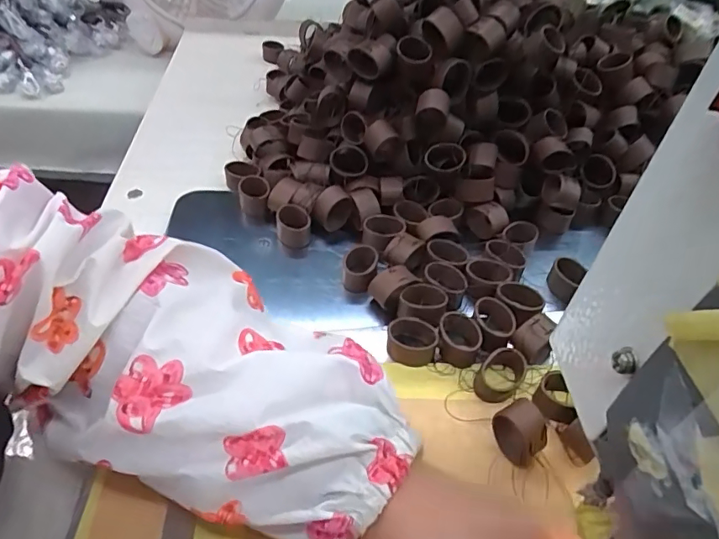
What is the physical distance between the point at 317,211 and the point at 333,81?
12.9 centimetres

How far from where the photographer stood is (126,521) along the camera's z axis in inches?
9.59

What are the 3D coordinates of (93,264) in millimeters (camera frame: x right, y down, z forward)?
(-123, -3, 235)

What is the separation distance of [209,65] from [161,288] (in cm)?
48.4

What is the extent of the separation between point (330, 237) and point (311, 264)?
1.44 inches

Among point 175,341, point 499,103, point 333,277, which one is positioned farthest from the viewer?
point 499,103

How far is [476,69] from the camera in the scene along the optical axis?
0.399m

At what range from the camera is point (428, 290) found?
0.338 m

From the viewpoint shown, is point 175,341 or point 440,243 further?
point 440,243

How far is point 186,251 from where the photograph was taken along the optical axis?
0.266m

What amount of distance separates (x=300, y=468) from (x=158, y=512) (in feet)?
0.287

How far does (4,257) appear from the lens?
0.202 metres

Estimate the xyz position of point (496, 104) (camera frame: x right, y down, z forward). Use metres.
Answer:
(0.114, -0.136, 0.418)

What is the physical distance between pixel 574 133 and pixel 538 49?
0.256 ft

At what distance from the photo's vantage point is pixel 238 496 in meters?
0.221

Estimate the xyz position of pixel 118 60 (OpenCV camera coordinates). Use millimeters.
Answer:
(-353, -306, 740)

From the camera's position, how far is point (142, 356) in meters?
0.225

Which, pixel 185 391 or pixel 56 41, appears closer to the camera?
pixel 185 391

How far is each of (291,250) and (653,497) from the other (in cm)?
30.0

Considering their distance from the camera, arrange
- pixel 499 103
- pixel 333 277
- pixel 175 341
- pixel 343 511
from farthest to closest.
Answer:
1. pixel 499 103
2. pixel 333 277
3. pixel 175 341
4. pixel 343 511

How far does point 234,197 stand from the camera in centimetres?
42.3

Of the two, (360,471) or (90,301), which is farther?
(90,301)

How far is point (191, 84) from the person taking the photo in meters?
0.638
